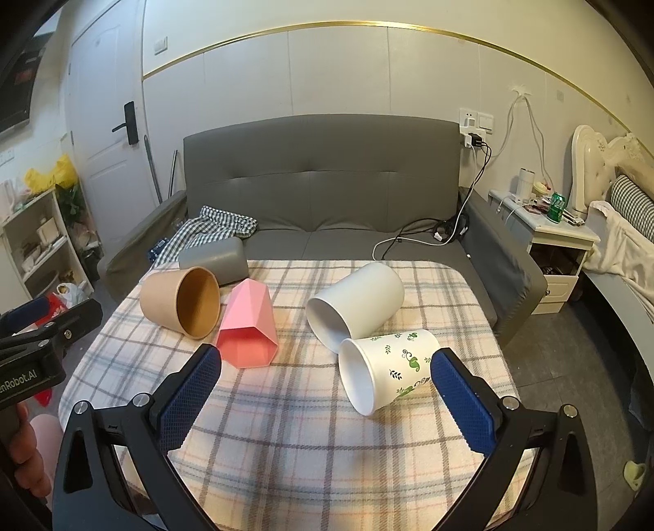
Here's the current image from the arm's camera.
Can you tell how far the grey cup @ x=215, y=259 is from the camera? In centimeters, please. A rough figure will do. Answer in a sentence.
The grey cup @ x=215, y=259 lies at roughly 34 centimeters from the camera.
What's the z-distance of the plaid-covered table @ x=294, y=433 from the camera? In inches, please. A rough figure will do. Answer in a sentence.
The plaid-covered table @ x=294, y=433 appears at a camera distance of 8 inches.
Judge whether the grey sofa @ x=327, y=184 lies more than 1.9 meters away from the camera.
No.
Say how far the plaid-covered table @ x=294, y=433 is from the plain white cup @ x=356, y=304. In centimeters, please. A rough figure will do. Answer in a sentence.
The distance from the plaid-covered table @ x=294, y=433 to the plain white cup @ x=356, y=304 is 14 centimeters.
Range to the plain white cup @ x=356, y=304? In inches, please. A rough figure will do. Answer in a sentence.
The depth of the plain white cup @ x=356, y=304 is 10 inches.
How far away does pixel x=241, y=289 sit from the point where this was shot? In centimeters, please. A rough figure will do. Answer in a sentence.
The camera sees pixel x=241, y=289 at a depth of 28 centimeters.
